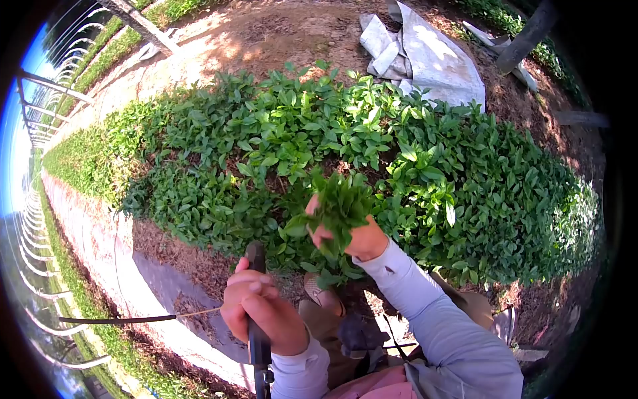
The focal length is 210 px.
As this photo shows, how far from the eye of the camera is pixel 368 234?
263mm

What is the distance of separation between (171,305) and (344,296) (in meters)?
0.88

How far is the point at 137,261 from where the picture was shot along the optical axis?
2.734 feet

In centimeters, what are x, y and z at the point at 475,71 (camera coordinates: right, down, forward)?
(77.0, -60.7, 62.1)

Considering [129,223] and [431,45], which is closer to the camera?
[431,45]

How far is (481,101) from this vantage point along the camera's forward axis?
64.3 centimetres

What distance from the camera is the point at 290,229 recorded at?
0.792ft

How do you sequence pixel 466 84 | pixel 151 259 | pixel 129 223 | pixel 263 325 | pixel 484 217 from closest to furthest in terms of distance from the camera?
pixel 263 325
pixel 484 217
pixel 466 84
pixel 151 259
pixel 129 223

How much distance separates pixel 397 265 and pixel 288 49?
0.98m

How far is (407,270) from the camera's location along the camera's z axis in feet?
0.96

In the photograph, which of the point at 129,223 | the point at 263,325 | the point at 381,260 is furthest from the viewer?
the point at 129,223

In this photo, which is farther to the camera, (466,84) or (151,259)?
(151,259)

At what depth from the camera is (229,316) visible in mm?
149

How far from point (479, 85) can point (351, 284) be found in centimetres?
107.0

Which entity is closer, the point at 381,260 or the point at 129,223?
the point at 381,260

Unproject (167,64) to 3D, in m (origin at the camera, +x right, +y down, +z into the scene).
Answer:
(-1.020, -0.937, 0.885)

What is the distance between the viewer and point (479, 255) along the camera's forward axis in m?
0.53

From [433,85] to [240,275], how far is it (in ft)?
3.01

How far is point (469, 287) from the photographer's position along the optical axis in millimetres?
710

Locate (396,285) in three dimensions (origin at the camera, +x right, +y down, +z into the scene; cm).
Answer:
(13.0, 14.2, 30.1)

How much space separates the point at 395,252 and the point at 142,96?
1.74m

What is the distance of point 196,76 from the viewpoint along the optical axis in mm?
841

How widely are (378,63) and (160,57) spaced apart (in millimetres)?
1546
